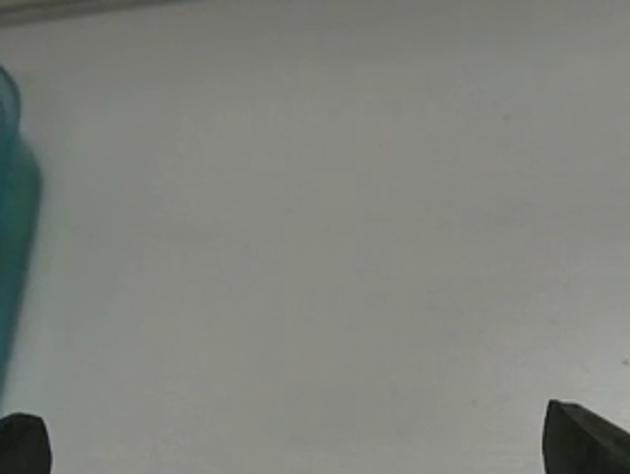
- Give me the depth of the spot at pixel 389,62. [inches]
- Roughly 25 in
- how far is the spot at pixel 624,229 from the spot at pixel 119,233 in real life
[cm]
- Roughly 35 cm
